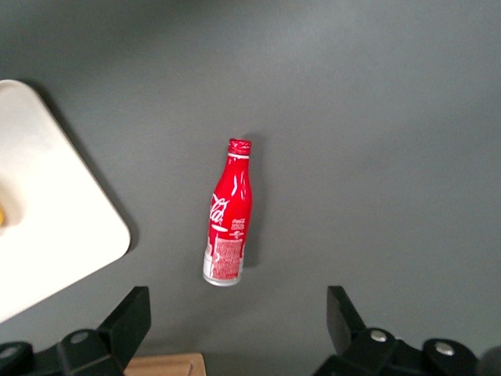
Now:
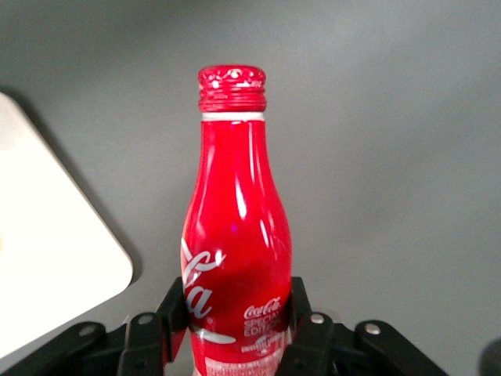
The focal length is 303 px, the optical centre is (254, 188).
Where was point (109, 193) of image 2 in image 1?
[110, 172]
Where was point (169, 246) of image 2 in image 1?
[163, 220]
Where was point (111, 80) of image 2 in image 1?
[114, 72]
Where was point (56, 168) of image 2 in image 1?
[66, 149]
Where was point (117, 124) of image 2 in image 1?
[119, 110]
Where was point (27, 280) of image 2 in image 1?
[39, 249]
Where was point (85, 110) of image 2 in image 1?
[91, 98]
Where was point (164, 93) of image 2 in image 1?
[159, 83]
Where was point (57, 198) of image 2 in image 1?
[66, 176]
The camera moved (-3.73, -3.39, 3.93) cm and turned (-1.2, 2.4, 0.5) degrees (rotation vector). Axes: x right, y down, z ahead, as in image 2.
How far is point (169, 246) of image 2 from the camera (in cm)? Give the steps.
Same point in image 1: (163, 220)
Lens distortion: small
Corrected for the turn = (163, 220) rotated by (1.2, -2.4, -0.5) degrees = (149, 215)
Shift in y = 215 - 246 = -31 px
Pixels from centre = 215 - 188 = 27 px
Depth = (focal length * move down - pixels from centre * move ahead) / shift = (303 * (-3.39) - 27 * 3.93) / (-31) = (-1027.17 - 106.11) / (-31) = -1133.28 / (-31) = 36.6 cm
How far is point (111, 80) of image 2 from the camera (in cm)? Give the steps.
Same point in image 1: (114, 72)
Lens distortion: small
Corrected for the turn = (114, 72) rotated by (1.2, -2.4, -0.5) degrees = (96, 63)
Shift in y = 63 - 80 = -17 px
Pixels from centre = 63 - 188 = -125 px
Depth = (focal length * move down - pixels from centre * move ahead) / shift = (303 * (-3.39) - (-125) * 3.93) / (-17) = (-1027.17 - (-491.25)) / (-17) = -535.92 / (-17) = 31.5 cm
